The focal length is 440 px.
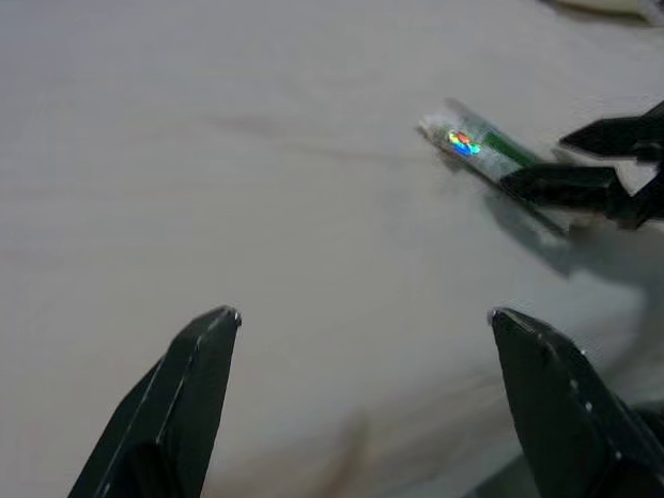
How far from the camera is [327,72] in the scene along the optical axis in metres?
0.41

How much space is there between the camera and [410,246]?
27.3 centimetres

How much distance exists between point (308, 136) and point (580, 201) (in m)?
0.20

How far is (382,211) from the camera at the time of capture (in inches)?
11.47

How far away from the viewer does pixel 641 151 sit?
250 millimetres

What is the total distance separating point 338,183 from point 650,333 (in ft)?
0.69

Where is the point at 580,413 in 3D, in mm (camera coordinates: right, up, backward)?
(41, -27, -71)

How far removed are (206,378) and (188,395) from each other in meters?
0.01

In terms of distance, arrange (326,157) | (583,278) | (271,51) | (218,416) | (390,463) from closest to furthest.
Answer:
(218,416) < (390,463) < (583,278) < (326,157) < (271,51)

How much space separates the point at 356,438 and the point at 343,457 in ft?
0.04

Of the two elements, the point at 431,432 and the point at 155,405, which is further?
the point at 431,432

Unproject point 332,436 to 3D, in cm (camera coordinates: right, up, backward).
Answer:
(0.0, -9.4, -21.8)

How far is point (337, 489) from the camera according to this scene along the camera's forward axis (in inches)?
8.42

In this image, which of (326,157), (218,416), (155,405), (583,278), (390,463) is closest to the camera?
(155,405)

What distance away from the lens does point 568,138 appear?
0.31m

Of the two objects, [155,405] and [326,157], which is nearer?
[155,405]

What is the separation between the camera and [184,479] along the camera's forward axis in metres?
0.07

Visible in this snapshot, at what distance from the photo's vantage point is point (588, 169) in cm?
23.9

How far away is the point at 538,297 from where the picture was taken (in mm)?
255

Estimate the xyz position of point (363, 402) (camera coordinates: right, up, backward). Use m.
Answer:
(0.016, -0.079, -0.223)

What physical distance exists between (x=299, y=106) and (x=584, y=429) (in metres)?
0.34

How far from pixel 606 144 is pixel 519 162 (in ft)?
0.17
